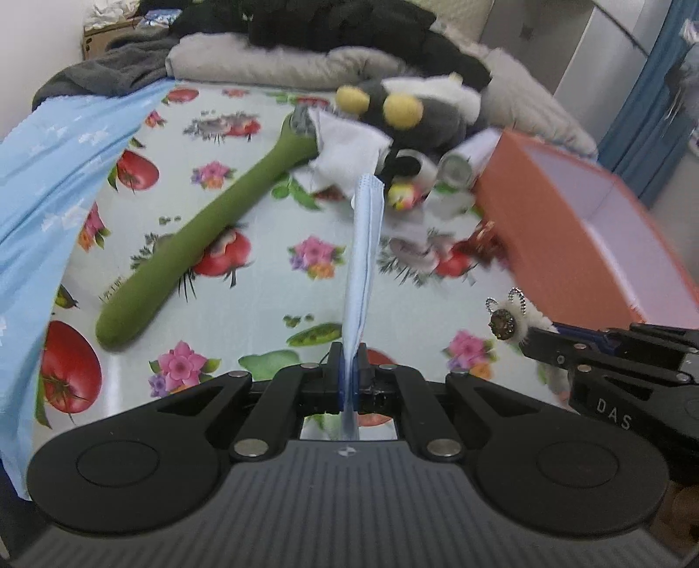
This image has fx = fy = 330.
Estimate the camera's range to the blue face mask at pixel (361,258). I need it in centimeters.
16.0 cm
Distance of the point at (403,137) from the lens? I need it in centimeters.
46.8 cm
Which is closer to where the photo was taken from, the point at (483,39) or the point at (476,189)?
The point at (476,189)
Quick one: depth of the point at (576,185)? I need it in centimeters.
47.0 cm
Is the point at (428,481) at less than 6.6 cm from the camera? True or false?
True
